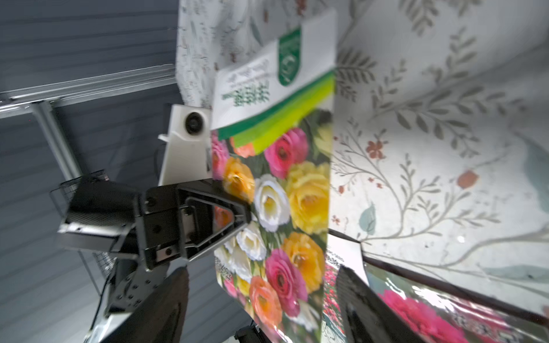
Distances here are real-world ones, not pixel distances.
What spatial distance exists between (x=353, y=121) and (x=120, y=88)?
746 millimetres

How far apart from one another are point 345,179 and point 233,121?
0.10m

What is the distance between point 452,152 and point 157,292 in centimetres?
14.7

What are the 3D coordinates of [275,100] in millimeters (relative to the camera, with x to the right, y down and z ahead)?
(0, -36, 104)

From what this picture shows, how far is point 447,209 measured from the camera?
0.11 metres

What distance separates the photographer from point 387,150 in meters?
0.13

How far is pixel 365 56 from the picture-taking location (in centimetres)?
11.7

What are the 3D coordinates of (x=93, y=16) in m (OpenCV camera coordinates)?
(-0.360, -0.288, 0.361)

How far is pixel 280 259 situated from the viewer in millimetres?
115

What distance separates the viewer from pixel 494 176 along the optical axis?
9.2cm

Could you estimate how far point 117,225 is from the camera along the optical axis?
19.5 centimetres

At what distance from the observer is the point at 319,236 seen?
3.69 inches

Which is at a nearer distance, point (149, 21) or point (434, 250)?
point (434, 250)

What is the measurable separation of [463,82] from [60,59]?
2.350ft

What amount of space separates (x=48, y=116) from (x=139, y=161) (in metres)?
0.25

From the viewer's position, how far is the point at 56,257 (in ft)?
1.73

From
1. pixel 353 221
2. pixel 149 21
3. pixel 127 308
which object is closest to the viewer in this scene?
pixel 353 221

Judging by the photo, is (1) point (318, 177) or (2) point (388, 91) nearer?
(1) point (318, 177)

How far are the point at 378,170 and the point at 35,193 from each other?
2.702 ft

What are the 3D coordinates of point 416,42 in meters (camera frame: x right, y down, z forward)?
(0.068, -0.058, 0.096)

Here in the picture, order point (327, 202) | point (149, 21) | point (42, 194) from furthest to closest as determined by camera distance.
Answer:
point (42, 194) → point (149, 21) → point (327, 202)

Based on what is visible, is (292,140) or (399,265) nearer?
(292,140)

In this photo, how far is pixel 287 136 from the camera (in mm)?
101
